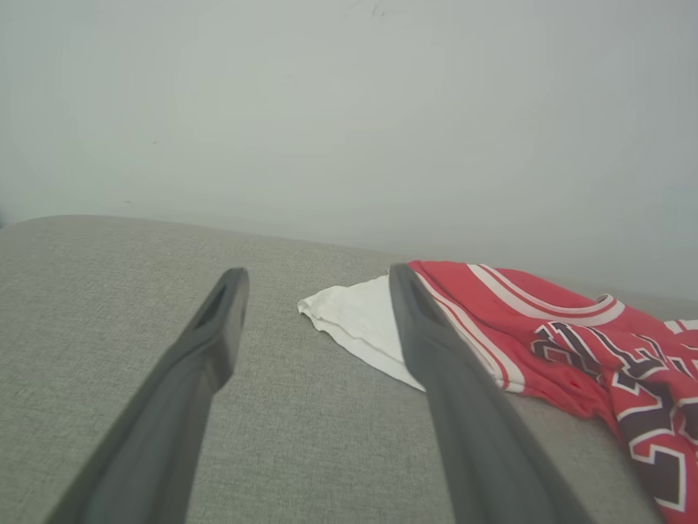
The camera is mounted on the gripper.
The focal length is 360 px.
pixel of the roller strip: not in this picture
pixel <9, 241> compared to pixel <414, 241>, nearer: pixel <9, 241>
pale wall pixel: <345, 108>
